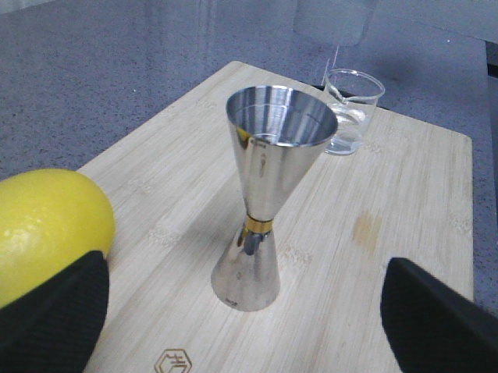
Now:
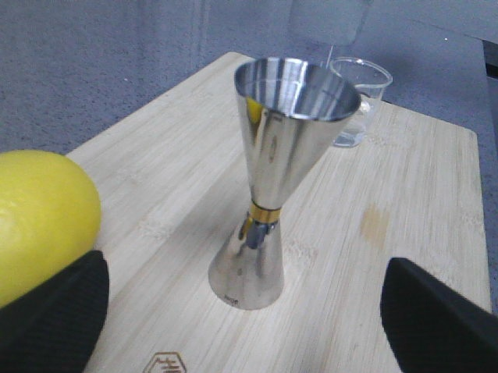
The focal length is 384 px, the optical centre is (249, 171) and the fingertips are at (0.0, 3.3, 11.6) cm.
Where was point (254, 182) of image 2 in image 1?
[247, 198]
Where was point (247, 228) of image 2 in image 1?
[243, 237]
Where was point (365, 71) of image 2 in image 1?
[360, 81]
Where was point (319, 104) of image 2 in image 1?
[304, 127]
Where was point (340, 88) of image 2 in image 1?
[322, 112]
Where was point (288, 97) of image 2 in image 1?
[276, 120]
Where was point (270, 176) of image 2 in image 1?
[261, 193]
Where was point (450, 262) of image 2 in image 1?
[437, 266]
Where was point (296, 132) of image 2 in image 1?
[280, 156]
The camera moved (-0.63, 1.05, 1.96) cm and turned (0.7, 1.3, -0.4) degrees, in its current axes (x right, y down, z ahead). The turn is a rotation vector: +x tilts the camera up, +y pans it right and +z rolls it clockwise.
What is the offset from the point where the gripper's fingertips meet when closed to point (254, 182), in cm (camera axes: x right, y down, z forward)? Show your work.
Same point in image 1: (247, 198)
Lens distortion: small
Without the rotation = (247, 198) rotated by (-0.7, -1.3, 0.4) degrees = (238, 203)
Shift in y = 203 − 182 = 21 px
Pixels from centre = 203 − 171 = 32 px
Depth = (focal length × move down − pixels from centre × move ahead) / shift = (384 × 1.05 − 32 × 1.96) / 21 = (403.2 − 62.72) / 21 = 340.48 / 21 = 16.2 cm
Right of the camera = (x − centre x) × depth / focal length = (254 − 249) × 16.2 / 384 = 0.2 cm
Down from the camera = (y − centre y) × depth / focal length = (182 − 171) × 16.2 / 384 = 0.5 cm
Offset = (right, down, depth) − fingertips = (0.2, 0.5, 16.2) − (0.0, 3.3, 11.6) = (0.2, -2.8, 4.6) cm
Between the fingers? no
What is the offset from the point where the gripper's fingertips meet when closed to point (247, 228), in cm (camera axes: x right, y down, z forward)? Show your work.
Same point in image 1: (243, 237)
Lens distortion: small
Without the rotation = (243, 237) rotated by (-0.7, -1.3, 0.4) degrees = (234, 242)
Shift in y = 242 − 228 = 14 px
Pixels from centre = 242 − 171 = 71 px
Depth = (focal length × move down − pixels from centre × move ahead) / shift = (384 × 1.05 − 71 × 1.96) / 14 = (403.2 − 139.16) / 14 = 264.04 / 14 = 18.9 cm
Right of the camera = (x − centre x) × depth / focal length = (247 − 249) × 18.9 / 384 = -0.1 cm
Down from the camera = (y − centre y) × depth / focal length = (228 − 171) × 18.9 / 384 = 2.8 cm
Offset = (right, down, depth) − fingertips = (-0.1, 2.8, 18.9) − (0.0, 3.3, 11.6) = (-0.1, -0.5, 7.3) cm
Between the fingers? no
